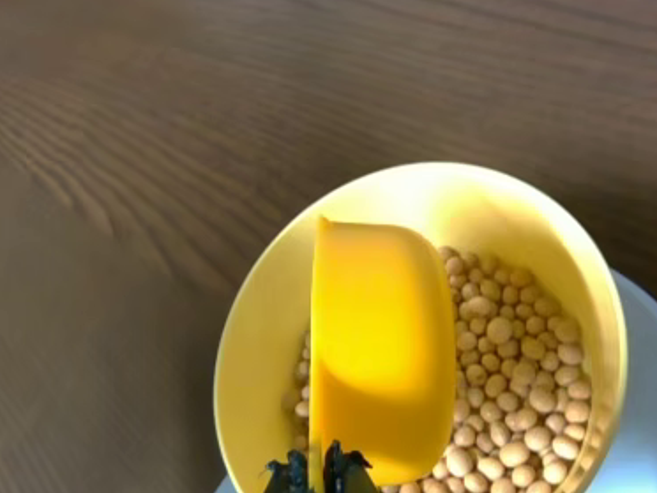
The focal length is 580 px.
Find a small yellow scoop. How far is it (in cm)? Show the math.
Location: (382, 363)
Opposite edges: (312, 350), (453, 352)
Size in the image = sqrt((453 - 312)^2 + (352 - 350)^2) = 141 px
True size: about 2.9 cm
Depth = focal length * true size / size in the image = 580 * 2.9 / 141 = 11.9 cm
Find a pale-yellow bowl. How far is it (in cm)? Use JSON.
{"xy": [463, 204], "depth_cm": 17.5}
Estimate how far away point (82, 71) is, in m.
0.487
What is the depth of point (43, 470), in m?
0.336
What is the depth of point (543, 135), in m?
0.250
